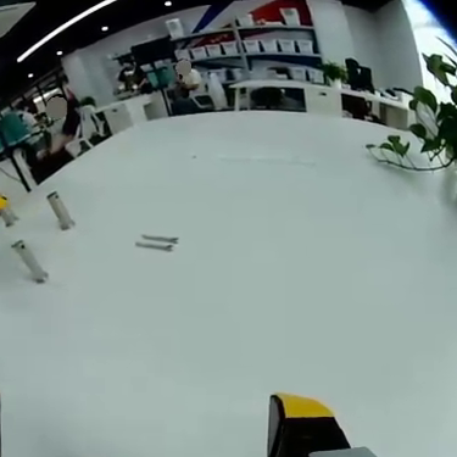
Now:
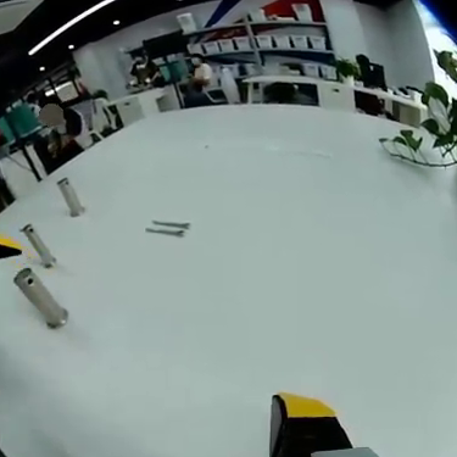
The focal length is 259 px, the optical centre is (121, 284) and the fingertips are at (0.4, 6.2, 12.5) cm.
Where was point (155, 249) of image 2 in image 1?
[145, 263]
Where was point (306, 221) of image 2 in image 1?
[293, 231]
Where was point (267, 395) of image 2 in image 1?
[262, 399]
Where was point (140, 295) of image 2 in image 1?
[131, 309]
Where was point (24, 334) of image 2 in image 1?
[18, 345]
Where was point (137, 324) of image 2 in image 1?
[128, 337]
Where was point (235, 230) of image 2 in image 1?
[224, 243]
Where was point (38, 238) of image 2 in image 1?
[29, 253]
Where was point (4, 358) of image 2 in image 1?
out of view
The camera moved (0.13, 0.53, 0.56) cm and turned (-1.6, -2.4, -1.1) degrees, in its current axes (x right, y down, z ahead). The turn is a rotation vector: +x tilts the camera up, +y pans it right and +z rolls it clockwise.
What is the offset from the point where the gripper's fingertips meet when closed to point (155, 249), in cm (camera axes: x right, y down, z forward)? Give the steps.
Same point in image 1: (145, 263)
Lens distortion: small
Without the rotation = (145, 263) rotated by (1.6, 2.4, 1.1) degrees = (157, 256)
Parallax in y = 256 − 249 = 7 px, too small to triangulate
Depth by eye ≈ 27.9 cm
Right of the camera = (x − centre x) × depth ÷ focal length = (155 − 121) × 27.9 ÷ 259 = 3.7 cm
Down from the camera = (y − centre y) × depth ÷ focal length = (249 − 284) × 27.9 ÷ 259 = -3.8 cm
Offset = (right, down, depth) − fingertips = (3.7, -3.8, 27.9) − (0.4, 6.2, 12.5) = (3.3, -10.0, 15.4) cm
Would the fingertips close on that exact spot? no
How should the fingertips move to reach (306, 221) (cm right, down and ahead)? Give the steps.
Same point in image 1: (293, 231)
Lens distortion: too large to triangulate
Depth by eye ≈ 22.4 cm
Right of the camera ≈ 20.2 cm
Down from the camera ≈ -6.9 cm
Offset = (right, down, depth) − fingertips = (20.2, -6.9, 22.4) − (0.4, 6.2, 12.5) = (19.8, -13.1, 9.9) cm
Would the fingertips close on that exact spot? no
